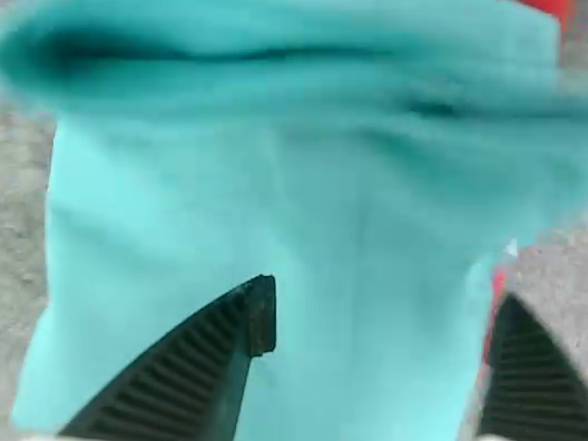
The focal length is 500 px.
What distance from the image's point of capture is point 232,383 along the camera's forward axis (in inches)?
3.94

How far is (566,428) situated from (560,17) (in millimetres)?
105

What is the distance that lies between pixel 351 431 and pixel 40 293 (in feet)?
0.423

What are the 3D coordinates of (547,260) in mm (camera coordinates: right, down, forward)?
(99, 15, 193)

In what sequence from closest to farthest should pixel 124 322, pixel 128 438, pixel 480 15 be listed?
pixel 128 438
pixel 480 15
pixel 124 322

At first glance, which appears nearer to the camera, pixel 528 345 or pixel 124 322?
pixel 528 345

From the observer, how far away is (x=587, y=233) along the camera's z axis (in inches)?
7.44

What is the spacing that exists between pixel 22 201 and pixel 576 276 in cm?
21.2

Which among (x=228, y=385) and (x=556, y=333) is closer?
(x=228, y=385)

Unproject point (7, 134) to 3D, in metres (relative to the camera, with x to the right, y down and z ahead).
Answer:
(-0.098, -0.030, 0.176)

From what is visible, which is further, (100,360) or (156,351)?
(100,360)

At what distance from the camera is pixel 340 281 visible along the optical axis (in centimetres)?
14.0

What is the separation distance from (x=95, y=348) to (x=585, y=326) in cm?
18.6

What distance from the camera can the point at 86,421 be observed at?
0.082 m

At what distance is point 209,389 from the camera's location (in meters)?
0.093

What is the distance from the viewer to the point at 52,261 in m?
0.143

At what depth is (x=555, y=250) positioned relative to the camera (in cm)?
19.2

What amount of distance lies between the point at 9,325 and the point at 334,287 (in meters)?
0.141

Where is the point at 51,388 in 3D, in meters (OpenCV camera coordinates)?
(-0.070, 0.048, 0.149)

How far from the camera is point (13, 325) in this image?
205 mm

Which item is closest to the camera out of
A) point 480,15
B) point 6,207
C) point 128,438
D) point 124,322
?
point 128,438

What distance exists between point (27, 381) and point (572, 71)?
0.649 ft

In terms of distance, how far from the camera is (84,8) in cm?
11.2
